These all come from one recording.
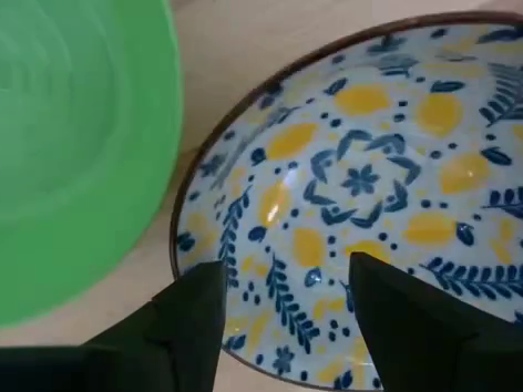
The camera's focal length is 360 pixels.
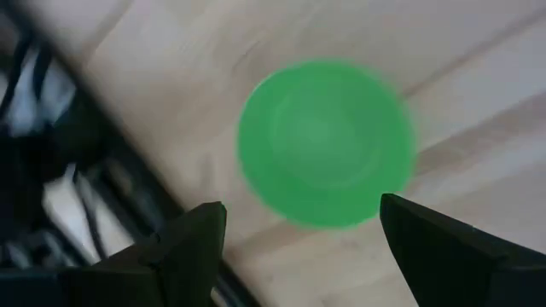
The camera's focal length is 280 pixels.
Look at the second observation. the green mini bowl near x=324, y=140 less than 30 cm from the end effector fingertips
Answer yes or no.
Yes.
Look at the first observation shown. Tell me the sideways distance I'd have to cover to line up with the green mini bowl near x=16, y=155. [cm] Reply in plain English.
The lateral shift required before the jaws line up with the green mini bowl near x=16, y=155 is 9.1 cm to the left.
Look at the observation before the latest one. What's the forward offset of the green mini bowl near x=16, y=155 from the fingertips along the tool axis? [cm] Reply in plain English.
Moving straight along its axis, the tool tip reaches the level of the green mini bowl near x=16, y=155 after 2.3 cm.
